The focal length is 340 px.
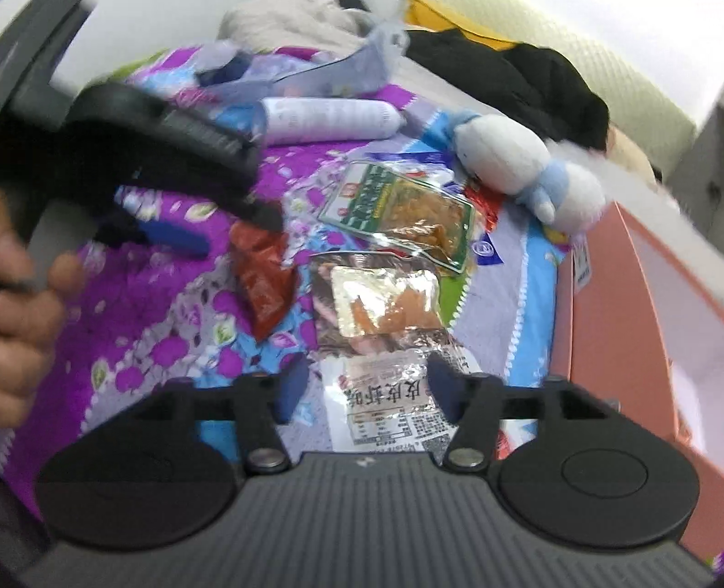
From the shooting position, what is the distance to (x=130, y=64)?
1.396 feet

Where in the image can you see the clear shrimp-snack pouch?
[385, 344]

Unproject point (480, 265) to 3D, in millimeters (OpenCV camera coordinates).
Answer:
(117, -27, 321)

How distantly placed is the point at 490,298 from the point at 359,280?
12.6cm

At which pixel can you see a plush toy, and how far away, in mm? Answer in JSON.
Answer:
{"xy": [509, 161], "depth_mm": 368}

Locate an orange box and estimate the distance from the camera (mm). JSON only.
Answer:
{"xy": [637, 316], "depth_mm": 170}

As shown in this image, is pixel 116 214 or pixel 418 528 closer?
pixel 418 528

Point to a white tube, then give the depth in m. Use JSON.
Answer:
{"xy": [326, 117], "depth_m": 0.365}

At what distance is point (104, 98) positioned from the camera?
0.253 ft

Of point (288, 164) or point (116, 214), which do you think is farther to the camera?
point (288, 164)

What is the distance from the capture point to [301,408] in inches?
7.13

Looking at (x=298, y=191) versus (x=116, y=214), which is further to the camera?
(x=298, y=191)

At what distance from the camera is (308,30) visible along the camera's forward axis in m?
0.59

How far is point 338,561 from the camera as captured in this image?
3.6 centimetres

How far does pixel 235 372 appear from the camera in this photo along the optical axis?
180mm

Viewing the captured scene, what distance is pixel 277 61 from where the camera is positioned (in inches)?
16.54

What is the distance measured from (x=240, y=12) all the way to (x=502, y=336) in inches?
35.19

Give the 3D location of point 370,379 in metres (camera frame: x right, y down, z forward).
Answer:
(0.005, 0.053, 0.207)

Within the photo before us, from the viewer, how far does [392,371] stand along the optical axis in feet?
0.71

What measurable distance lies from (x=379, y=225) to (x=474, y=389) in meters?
0.23

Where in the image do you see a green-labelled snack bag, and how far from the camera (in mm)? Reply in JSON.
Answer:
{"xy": [399, 206], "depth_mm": 320}

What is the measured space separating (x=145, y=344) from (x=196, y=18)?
135.9 centimetres
